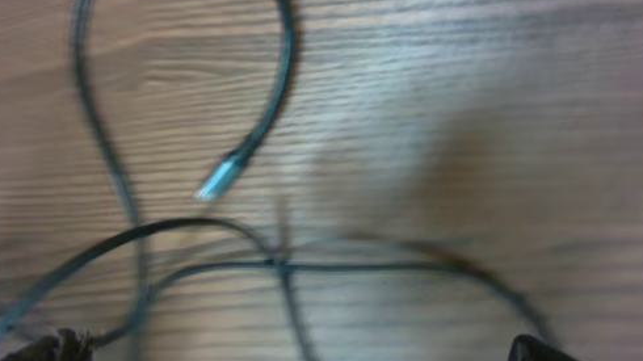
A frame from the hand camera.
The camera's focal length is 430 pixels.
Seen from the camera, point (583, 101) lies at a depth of 17.1 cm.
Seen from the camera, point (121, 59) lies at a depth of 21.7 cm.
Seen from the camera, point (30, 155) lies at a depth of 24.0 cm.
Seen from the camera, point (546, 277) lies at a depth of 18.4 cm.
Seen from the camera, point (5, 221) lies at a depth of 25.2 cm.
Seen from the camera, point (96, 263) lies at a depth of 24.0 cm.
